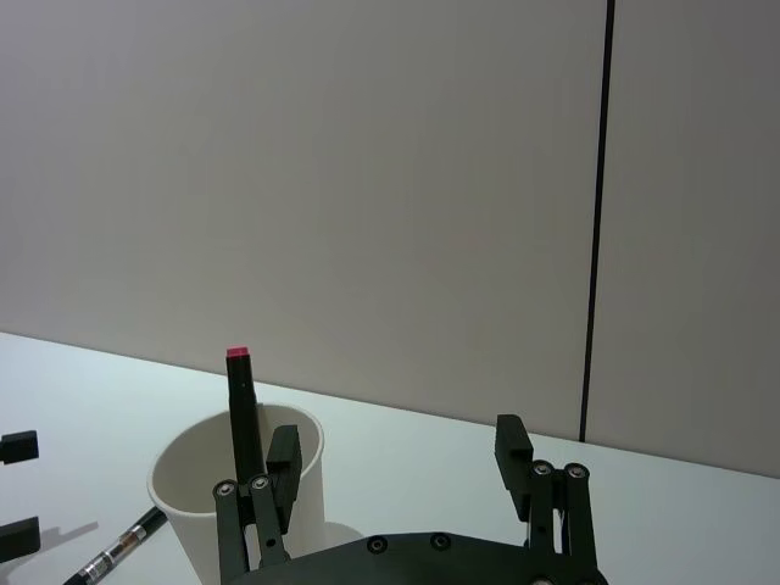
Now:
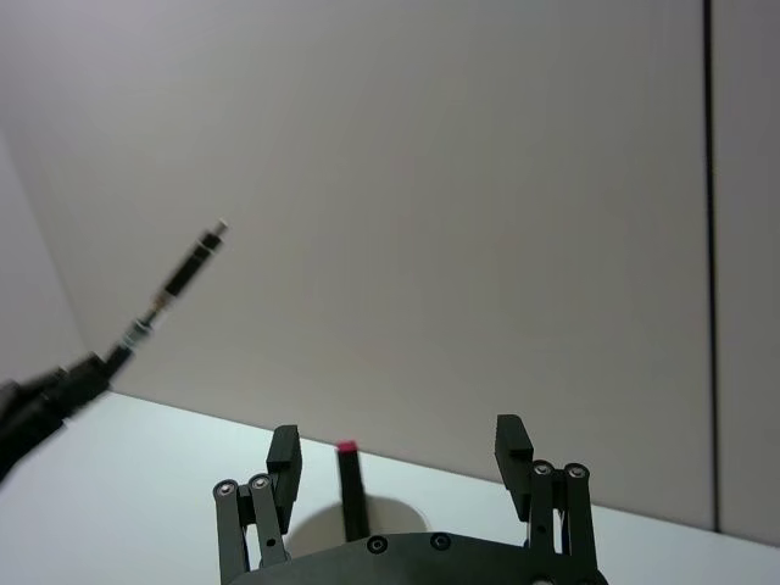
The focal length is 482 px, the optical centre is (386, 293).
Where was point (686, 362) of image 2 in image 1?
[569, 284]
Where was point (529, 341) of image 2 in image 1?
[429, 265]
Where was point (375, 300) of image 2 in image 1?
[277, 221]
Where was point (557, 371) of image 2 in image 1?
[454, 294]
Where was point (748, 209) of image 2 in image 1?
[633, 136]
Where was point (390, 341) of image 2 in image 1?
[291, 265]
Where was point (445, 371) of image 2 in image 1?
[346, 295]
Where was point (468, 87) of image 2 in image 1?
out of view
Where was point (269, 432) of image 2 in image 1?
[159, 363]
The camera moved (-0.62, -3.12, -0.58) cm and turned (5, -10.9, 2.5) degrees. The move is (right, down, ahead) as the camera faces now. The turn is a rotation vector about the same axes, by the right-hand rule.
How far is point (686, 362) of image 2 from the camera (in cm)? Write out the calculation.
In image 1: (569, 284)
Lens distortion: small
Without the rotation = (569, 284) rotated by (-5, 10.9, -2.5) degrees = (684, 316)
Shift in y = 316 − 362 = -46 px
Pixels from centre = 316 − 293 = 23 px
Depth = (focal length × move down − pixels from centre × move ahead) ÷ shift = (482 × (-3.12) − 23 × (-0.58)) ÷ (-46) = (-1503.84 − (-13.34)) ÷ (-46) = -1490.5 ÷ (-46) = 32.4 cm
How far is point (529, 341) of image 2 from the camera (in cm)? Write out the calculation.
In image 1: (429, 265)
Lens distortion: small
Without the rotation = (429, 265) rotated by (-5, 10.9, -2.5) degrees = (524, 303)
Shift in y = 303 − 341 = -38 px
Pixels from centre = 303 − 293 = 10 px
Depth = (focal length × move down − pixels from centre × move ahead) ÷ shift = (482 × (-3.12) − 10 × (-0.58)) ÷ (-38) = (-1503.84 − (-5.8)) ÷ (-38) = -1498.04 ÷ (-38) = 39.4 cm
